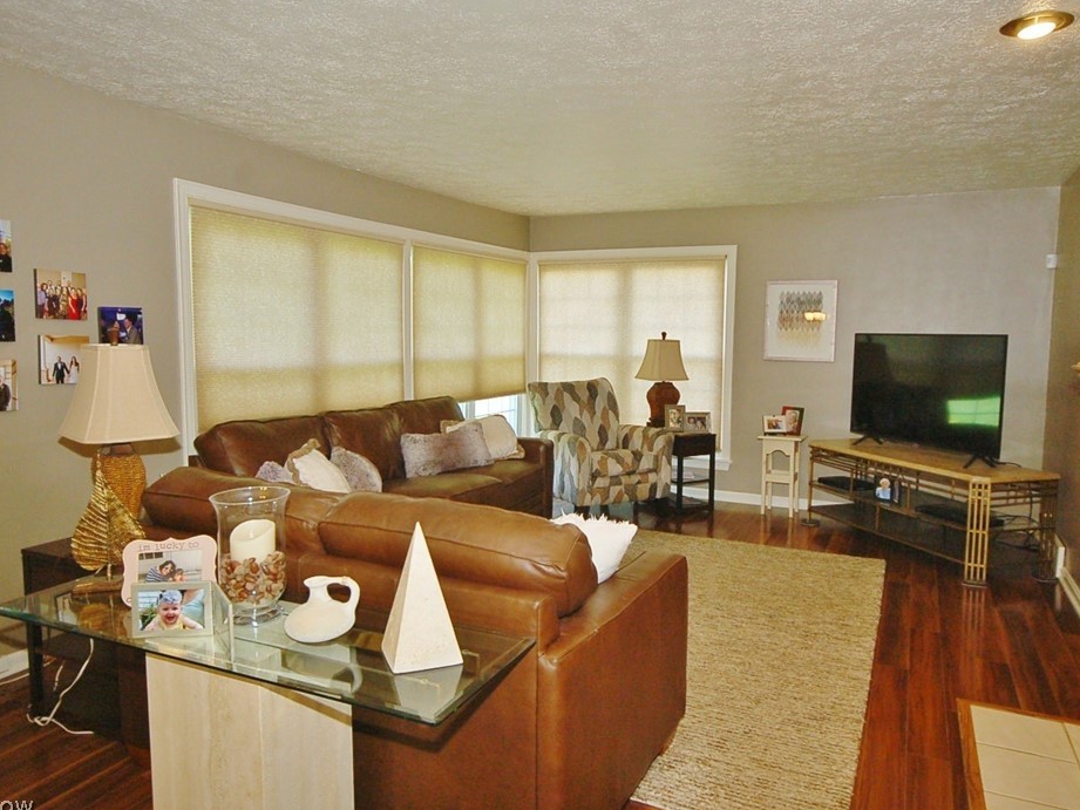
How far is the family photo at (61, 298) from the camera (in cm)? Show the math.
Edges: (34, 294), (87, 294)
Physical size ≈ 22.5 cm
Size in the image = 87 - 34 = 53 px
Focal length ≈ 740 px
Depth = focal length × physical size / size in the image = 740 × 22.5 / 53 = 314.2 cm
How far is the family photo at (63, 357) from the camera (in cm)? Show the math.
Edges: (37, 342), (89, 342)
Physical size ≈ 21.9 cm
Size in the image = 89 - 37 = 52 px
Depth = focal length × physical size / size in the image = 740 × 21.9 / 52 = 311.7 cm
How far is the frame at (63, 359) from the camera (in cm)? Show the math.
Edges: (37, 342), (89, 342)
Physical size ≈ 22.1 cm
Size in the image = 89 - 37 = 52 px
Depth = focal length × physical size / size in the image = 740 × 22.1 / 52 = 314.5 cm
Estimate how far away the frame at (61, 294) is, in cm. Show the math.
Edges: (34, 294), (87, 294)
Physical size ≈ 22.5 cm
Size in the image = 87 - 34 = 53 px
Depth = focal length × physical size / size in the image = 740 × 22.5 / 53 = 314.2 cm
